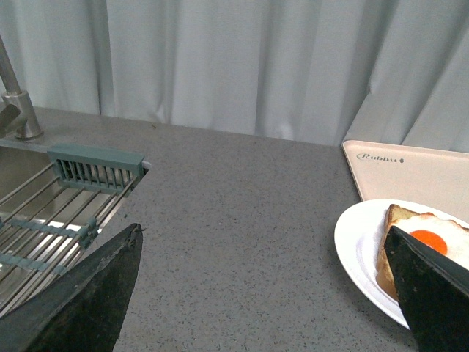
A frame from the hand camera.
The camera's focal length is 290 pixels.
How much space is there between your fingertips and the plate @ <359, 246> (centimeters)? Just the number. 33.9
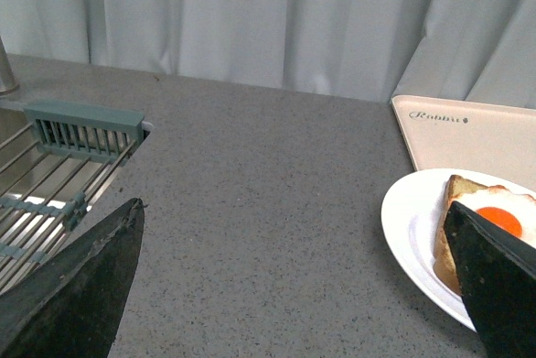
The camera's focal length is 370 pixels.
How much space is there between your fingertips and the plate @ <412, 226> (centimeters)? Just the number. 33.9
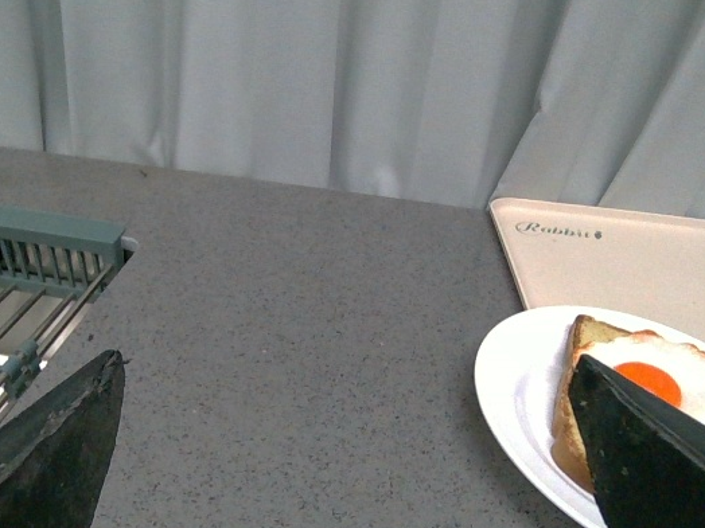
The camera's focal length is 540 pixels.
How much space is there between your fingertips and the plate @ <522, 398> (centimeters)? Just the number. 33.6
